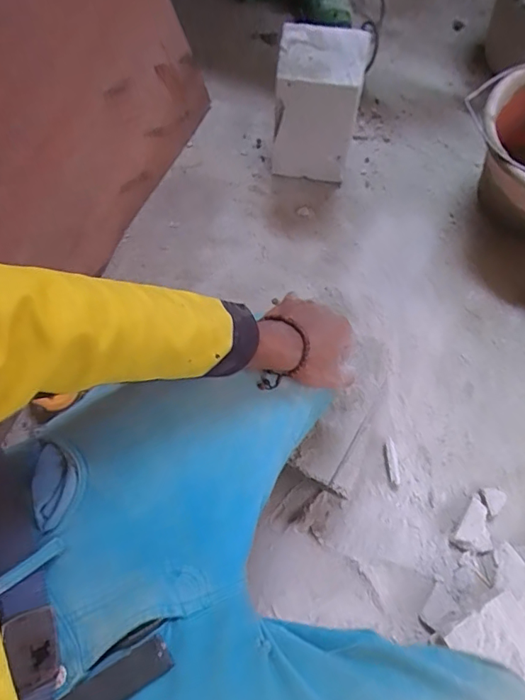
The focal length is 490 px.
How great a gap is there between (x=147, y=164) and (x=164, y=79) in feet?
0.478

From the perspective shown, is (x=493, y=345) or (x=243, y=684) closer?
(x=243, y=684)

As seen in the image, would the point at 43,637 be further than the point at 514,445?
No

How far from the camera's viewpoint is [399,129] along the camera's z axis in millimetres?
879

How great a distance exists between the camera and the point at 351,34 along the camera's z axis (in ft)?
2.259

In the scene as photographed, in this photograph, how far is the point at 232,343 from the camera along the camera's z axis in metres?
0.396

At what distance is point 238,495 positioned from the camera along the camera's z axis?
1.441ft

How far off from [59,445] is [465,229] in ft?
2.304

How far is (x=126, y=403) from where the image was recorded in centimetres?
43.0

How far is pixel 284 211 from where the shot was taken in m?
0.822

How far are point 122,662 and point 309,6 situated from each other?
1.057 metres

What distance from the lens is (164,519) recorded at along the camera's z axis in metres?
0.412

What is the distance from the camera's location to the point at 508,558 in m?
0.638

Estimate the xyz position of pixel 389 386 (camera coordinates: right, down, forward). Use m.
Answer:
(0.185, 0.054, 0.718)

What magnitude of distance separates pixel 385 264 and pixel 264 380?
408 mm

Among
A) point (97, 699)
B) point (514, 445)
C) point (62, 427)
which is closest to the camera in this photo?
point (97, 699)

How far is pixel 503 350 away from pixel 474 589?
342mm

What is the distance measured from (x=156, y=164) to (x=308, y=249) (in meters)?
0.291

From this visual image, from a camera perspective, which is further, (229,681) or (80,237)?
(80,237)

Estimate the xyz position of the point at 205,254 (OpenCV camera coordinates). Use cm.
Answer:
(-9.1, -15.1, 77.8)

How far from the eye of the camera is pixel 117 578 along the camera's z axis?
0.389 metres

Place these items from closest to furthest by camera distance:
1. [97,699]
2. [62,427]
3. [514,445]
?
[97,699], [62,427], [514,445]

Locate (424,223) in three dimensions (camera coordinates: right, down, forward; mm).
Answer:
(267, -209, 815)
